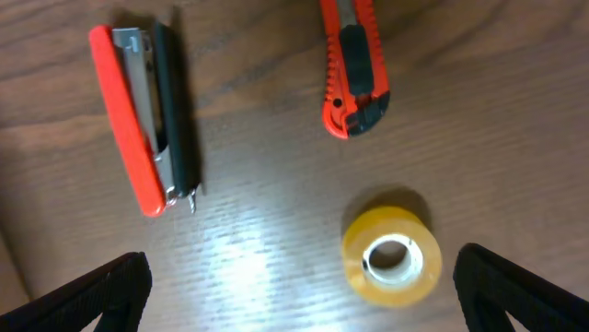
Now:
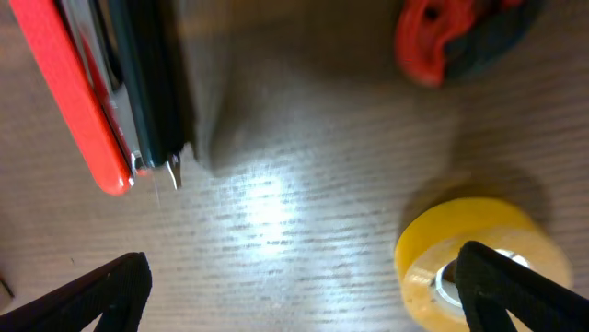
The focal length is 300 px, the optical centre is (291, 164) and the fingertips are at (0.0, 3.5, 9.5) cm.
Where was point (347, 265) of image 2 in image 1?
[311, 265]
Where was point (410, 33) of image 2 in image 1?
[329, 113]
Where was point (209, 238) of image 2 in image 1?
[212, 253]
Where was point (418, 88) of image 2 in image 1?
[337, 142]
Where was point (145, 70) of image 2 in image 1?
[180, 138]
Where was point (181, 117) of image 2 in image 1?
[197, 165]
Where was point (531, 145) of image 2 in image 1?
[407, 171]
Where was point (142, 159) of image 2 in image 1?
[174, 192]
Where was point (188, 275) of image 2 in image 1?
[195, 286]
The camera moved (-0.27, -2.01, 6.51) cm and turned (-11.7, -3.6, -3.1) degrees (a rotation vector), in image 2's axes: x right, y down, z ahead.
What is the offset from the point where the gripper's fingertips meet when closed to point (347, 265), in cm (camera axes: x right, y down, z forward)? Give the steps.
In image 1: (311, 265)
Lens distortion: small
Corrected for the turn = (311, 265) rotated by (11.7, 3.6, 3.1) degrees = (325, 202)
Disparity in y = 202 - 265 = -63 px
Pixels from centre = 202 - 164 = 38 px
Depth = (focal length * move down - pixels from centre * move ahead) / disparity = (300 * (-2.01) - 38 * 6.51) / (-63) = (-603 - 247.38) / (-63) = -850.38 / (-63) = 13.5 cm
Right of the camera = (x - centre x) * depth / focal length = (347 - 291) * 13.5 / 300 = 2.5 cm
Down from the camera = (y - centre y) * depth / focal length = (265 - 164) * 13.5 / 300 = 4.5 cm
Offset = (right, down, depth) - fingertips = (2.5, 4.5, 13.5) - (0.0, 3.5, 9.5) = (2.5, 1.0, 4.0) cm
Between the fingers? no
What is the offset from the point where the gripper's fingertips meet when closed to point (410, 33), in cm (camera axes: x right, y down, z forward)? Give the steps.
In image 1: (329, 113)
Lens distortion: small
Corrected for the turn = (329, 113) rotated by (11.7, 3.6, 3.1) degrees = (356, 49)
Disparity in x = 356 - 410 = -54 px
Pixels from centre = 356 - 291 = 65 px
Depth = (focal length * move right - pixels from centre * move ahead) / disparity = (300 * (-0.27) - 65 * 6.51) / (-54) = (-81 - 423.15) / (-54) = -504.15 / (-54) = 9.3 cm
Right of the camera = (x - centre x) * depth / focal length = (410 - 291) * 9.3 / 300 = 3.7 cm
Down from the camera = (y - centre y) * depth / focal length = (33 - 164) * 9.3 / 300 = -4.1 cm
Offset = (right, down, depth) - fingertips = (3.7, -4.1, 9.3) - (0.0, 3.5, 9.5) = (3.7, -7.6, -0.2) cm
Between the fingers? no
